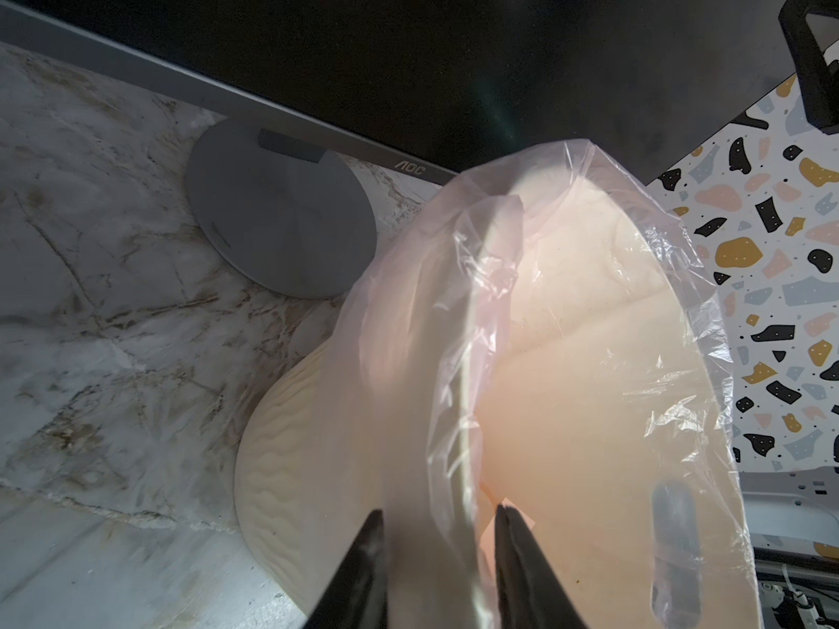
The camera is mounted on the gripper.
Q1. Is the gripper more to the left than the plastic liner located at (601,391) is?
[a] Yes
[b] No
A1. a

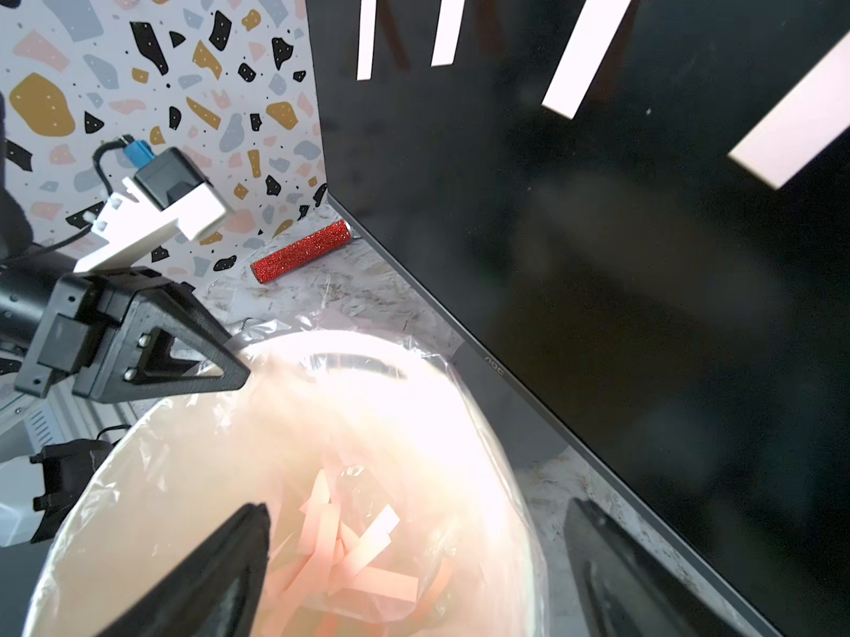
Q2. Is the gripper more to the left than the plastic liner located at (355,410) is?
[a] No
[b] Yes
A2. a

